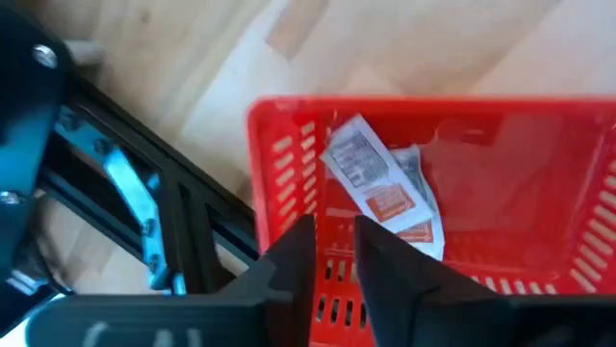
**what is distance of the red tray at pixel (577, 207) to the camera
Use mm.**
146

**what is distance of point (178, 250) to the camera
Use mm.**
148

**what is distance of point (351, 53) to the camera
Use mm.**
143

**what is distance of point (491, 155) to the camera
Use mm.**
144

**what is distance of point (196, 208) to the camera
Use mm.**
170

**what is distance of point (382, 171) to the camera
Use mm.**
146

